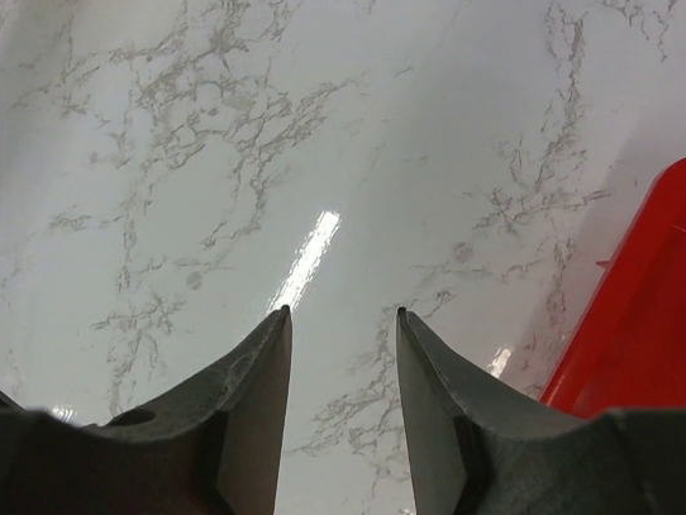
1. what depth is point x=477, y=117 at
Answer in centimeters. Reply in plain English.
The camera sees point x=477, y=117 at a depth of 32.1 cm.
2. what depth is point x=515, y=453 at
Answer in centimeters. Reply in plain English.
The camera sees point x=515, y=453 at a depth of 4.3 cm.
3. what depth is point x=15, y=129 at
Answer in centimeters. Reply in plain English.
The camera sees point x=15, y=129 at a depth of 41.5 cm.
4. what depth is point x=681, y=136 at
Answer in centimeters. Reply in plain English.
The camera sees point x=681, y=136 at a depth of 29.1 cm.
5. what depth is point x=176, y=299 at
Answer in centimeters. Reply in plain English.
The camera sees point x=176, y=299 at a depth of 37.1 cm.
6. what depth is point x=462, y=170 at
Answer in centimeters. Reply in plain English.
The camera sees point x=462, y=170 at a depth of 32.2 cm.
